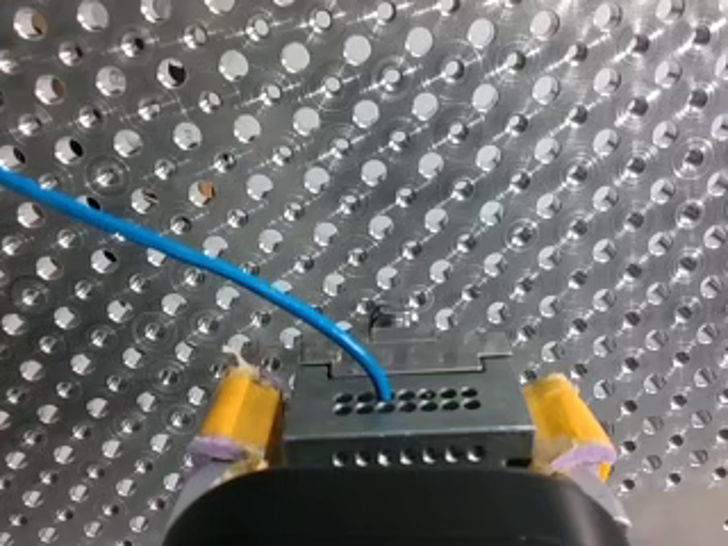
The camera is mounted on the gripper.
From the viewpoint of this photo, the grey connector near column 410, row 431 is 0.122 metres away.
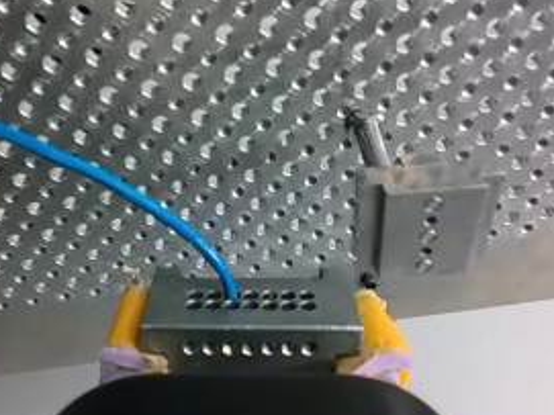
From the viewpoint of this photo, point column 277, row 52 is 0.285 metres away.
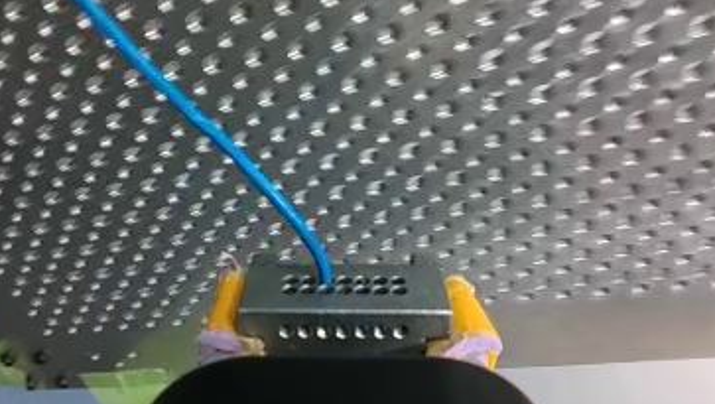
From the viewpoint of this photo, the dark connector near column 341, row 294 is 0.118 metres away.
